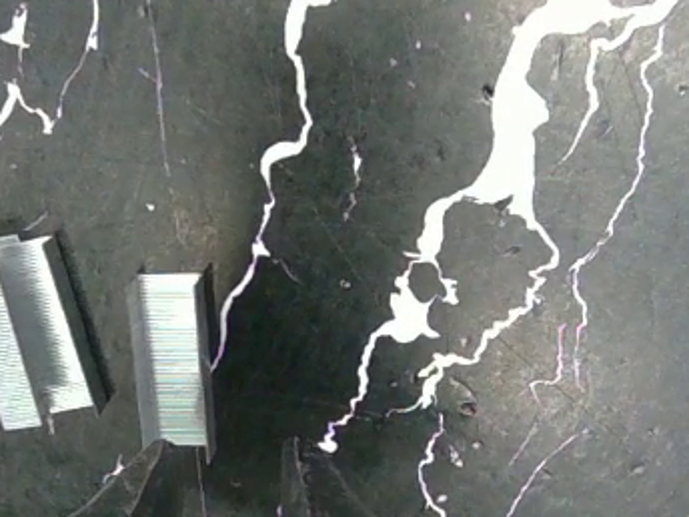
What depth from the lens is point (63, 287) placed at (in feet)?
0.51

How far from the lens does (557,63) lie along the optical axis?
0.14 metres

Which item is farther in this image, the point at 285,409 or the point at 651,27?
the point at 285,409

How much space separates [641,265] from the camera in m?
0.15

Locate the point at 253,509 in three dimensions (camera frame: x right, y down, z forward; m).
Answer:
(-0.018, 0.050, 0.169)

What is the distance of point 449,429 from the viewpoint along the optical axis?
0.16 metres

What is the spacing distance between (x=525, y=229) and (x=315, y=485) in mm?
61

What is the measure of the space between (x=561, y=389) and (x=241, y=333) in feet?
0.19

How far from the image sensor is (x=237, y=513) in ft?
0.56

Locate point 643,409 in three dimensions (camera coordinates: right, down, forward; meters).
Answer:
(0.054, 0.028, 0.159)

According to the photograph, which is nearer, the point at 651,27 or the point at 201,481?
the point at 651,27

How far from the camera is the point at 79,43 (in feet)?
0.48

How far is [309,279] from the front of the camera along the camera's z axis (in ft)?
0.51

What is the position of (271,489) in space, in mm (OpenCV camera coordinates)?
(-15, 46, 167)

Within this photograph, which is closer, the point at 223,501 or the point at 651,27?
the point at 651,27

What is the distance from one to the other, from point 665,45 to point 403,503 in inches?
3.62

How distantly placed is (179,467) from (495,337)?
0.216ft

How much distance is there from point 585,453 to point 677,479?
0.058ft

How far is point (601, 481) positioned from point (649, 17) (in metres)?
0.08

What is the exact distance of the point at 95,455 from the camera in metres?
0.17

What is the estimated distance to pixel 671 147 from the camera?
0.482 ft
